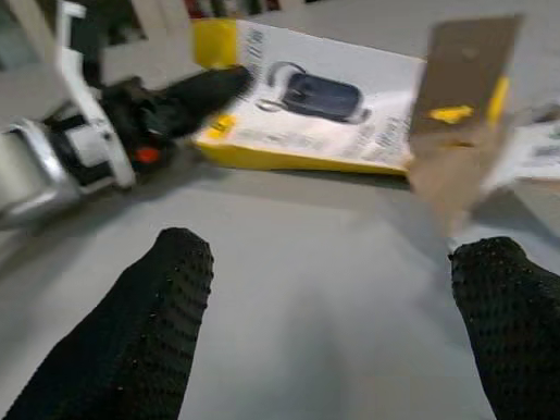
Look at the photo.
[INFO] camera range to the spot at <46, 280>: 26.4 cm
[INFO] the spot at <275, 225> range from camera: 25.5 cm
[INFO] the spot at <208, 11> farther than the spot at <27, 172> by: 86.8 cm
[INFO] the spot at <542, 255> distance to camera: 17.4 cm
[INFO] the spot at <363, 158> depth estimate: 26.3 cm
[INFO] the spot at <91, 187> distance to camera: 29.6 cm
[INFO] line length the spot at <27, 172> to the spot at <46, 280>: 6.5 cm
